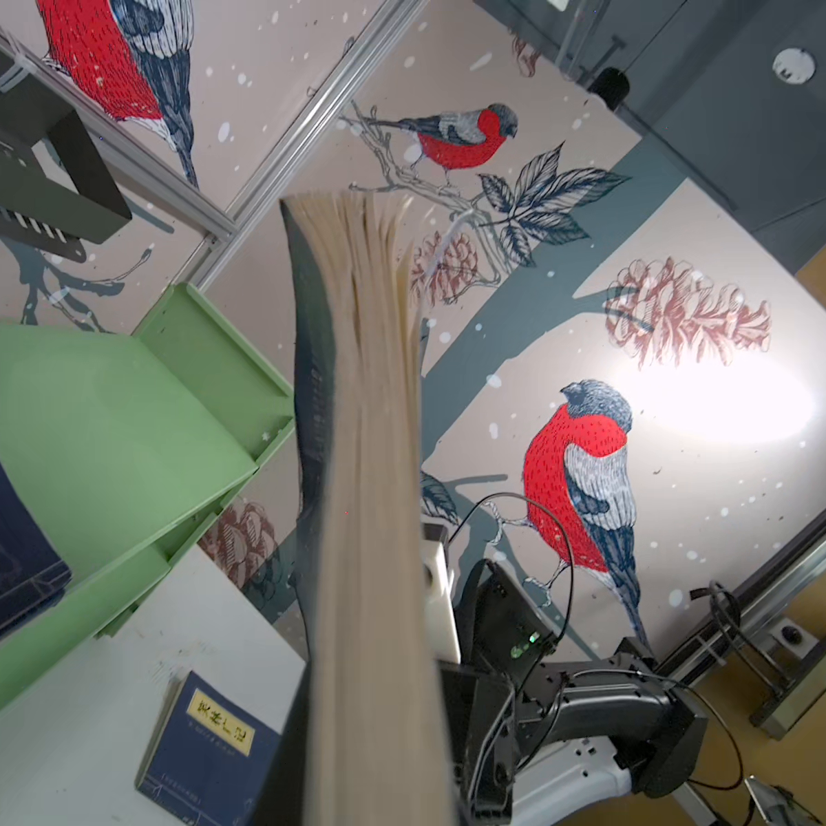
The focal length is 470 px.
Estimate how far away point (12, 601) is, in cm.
18.4
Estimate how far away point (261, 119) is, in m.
0.716
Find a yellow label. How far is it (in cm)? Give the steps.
Location: (223, 724)
Endpoints: (190, 699), (251, 744)
Span in pixels = √((251 - 190)² + (744 - 699)²) = 76 px
Physical span ≈ 9.2 cm
Depth = focal length × physical span / span in pixels = 470 × 9.2 / 76 = 56.9 cm
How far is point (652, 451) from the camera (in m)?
0.731
